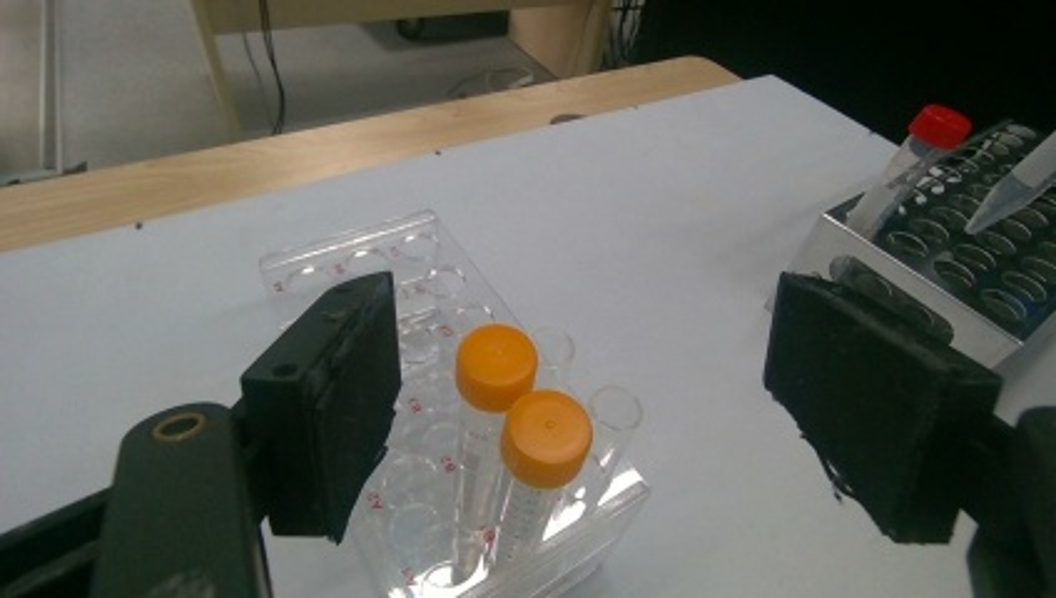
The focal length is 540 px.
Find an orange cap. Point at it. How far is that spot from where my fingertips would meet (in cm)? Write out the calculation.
Where the fingertips would meet: at (577, 329), depth ≈ 11.2 cm
Orange cap: at (549, 432), depth ≈ 12.3 cm
Forward = object depth - fingertip depth = 12.3 - 11.2 = 1.1 cm
Right of the fingertips ≈ -0.5 cm
Down from the fingertips ≈ 2.4 cm
Total distance = sqrt(forward^2 + right^2 + down^2) = sqrt(1.1^2 + (-0.5)^2 + 2.4^2) = 2.7 cm
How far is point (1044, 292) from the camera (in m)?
0.254
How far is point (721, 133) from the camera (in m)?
0.480
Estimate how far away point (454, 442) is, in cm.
17.5
